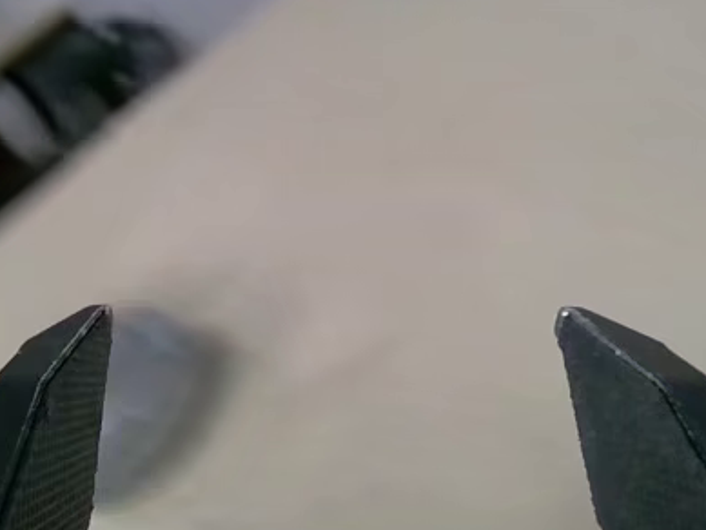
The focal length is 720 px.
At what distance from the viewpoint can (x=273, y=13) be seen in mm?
798

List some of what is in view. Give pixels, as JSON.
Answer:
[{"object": "lid", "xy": [149, 380]}]

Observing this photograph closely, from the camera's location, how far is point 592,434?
0.325ft

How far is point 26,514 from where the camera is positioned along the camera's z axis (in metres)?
0.07

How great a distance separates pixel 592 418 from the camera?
0.324 ft

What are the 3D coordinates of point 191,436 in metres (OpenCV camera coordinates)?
(-0.062, 0.066, 0.273)

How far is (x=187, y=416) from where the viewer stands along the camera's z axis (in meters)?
0.28

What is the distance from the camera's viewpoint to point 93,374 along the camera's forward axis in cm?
9.2

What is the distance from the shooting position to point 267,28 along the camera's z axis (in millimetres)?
776

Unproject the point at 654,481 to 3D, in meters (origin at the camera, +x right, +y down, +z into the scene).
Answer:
(0.032, 0.024, 0.084)

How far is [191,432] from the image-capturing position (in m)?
0.27
